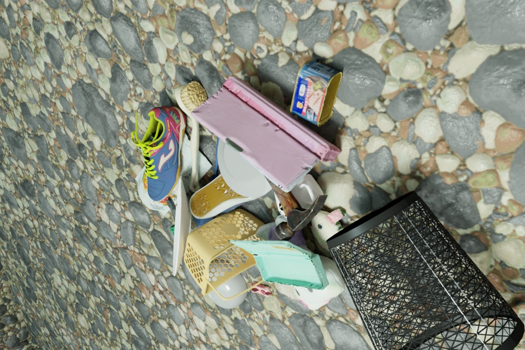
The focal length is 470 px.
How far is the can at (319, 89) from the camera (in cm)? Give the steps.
Edges: (323, 63), (307, 121)
Actual size ≈ 10.0 cm
Size in pixels = √((323 - 307)² + (121 - 63)²) = 60 px
Distance = focal length · actual size / size in pixels = 470 · 10.0 / 60 = 78.3 cm
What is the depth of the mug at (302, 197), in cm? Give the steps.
Edges: (278, 211), (318, 184)
Actual size ≈ 9.0 cm
Size in pixels = √((318 - 278)² + (211 - 184)²) = 48 px
Distance = focal length · actual size / size in pixels = 470 · 9.0 / 48 = 88.1 cm
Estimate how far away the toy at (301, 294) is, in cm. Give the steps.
Edges: (276, 218), (329, 302)
Actual size ≈ 20.6 cm
Size in pixels = √((329 - 276)² + (302 - 218)²) = 99 px
Distance = focal length · actual size / size in pixels = 470 · 20.6 / 99 = 97.8 cm
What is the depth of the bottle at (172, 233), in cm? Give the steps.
Edges: (196, 228), (181, 262)
Actual size ≈ 10.3 cm
Size in pixels = √((196 - 181)² + (262 - 228)²) = 37 px
Distance = focal length · actual size / size in pixels = 470 · 10.3 / 37 = 130.8 cm
